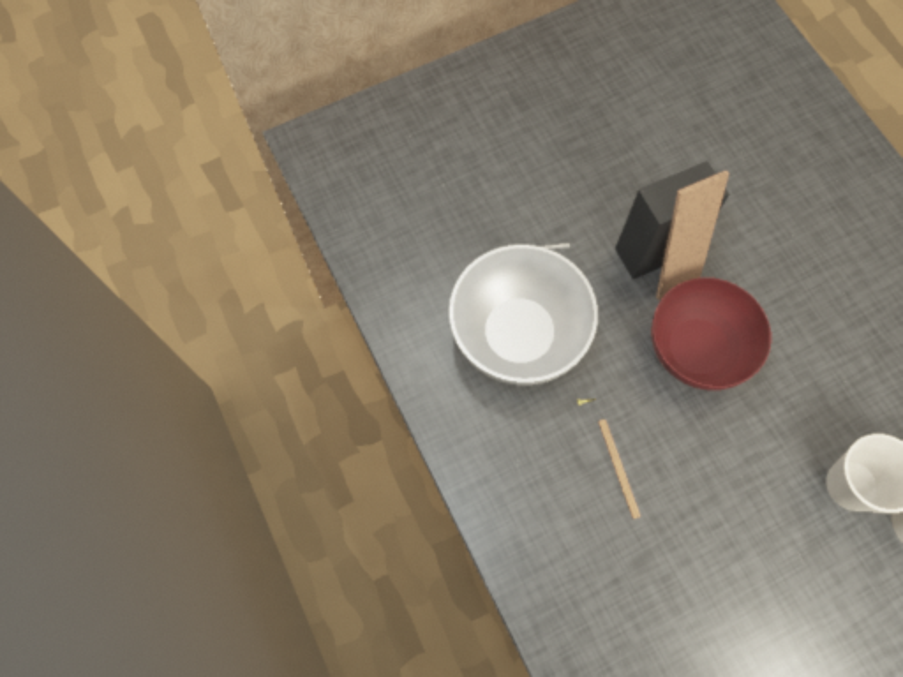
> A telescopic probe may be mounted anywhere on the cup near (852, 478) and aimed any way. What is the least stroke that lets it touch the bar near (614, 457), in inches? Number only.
8.9
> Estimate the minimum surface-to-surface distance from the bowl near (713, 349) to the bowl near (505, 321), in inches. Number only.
2.7
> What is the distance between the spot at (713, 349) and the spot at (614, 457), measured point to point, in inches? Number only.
7.6
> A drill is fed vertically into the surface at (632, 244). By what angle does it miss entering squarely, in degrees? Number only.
90
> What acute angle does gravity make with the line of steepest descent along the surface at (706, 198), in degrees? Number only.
12
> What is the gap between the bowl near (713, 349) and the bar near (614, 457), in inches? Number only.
3.7
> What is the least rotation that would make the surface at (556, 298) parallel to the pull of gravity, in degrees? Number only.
50
